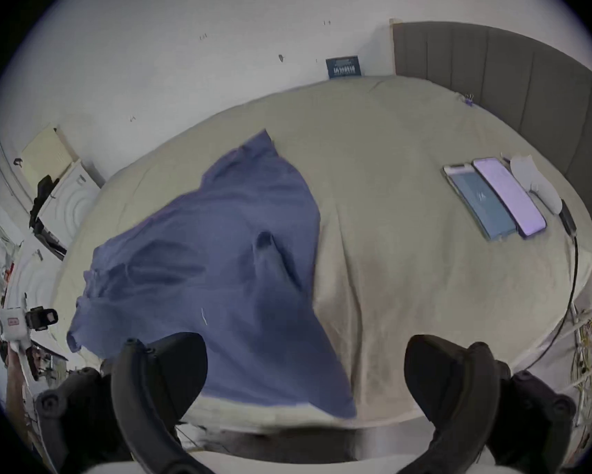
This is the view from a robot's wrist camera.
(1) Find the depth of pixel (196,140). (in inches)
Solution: About 25.1in.
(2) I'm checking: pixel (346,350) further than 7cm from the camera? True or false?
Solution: True.
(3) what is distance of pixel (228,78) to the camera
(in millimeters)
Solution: About 784mm.
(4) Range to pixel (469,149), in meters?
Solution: About 0.250m.
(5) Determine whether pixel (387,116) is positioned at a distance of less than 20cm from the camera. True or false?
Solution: False.
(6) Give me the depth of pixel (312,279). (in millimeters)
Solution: About 206mm.
